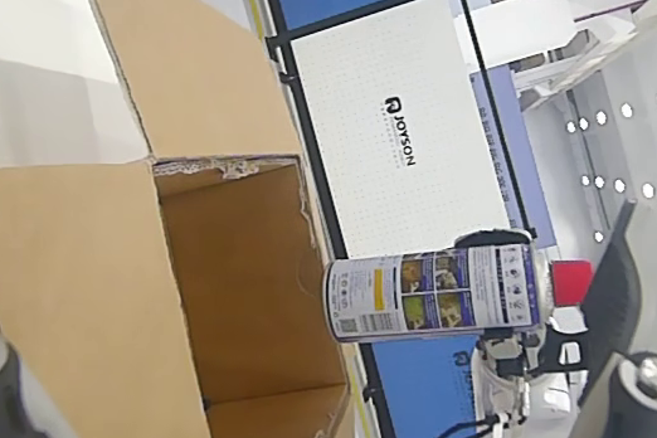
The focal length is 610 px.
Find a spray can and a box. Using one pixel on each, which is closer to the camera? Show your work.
Spray can: at (428, 296), depth ≈ 43.4 cm
Box: at (88, 290), depth ≈ 22.1 cm
Compare the depths: 22.1 < 43.4
Closer: box
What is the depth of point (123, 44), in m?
0.301
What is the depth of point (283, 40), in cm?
342.5
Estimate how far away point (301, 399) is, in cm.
56.6
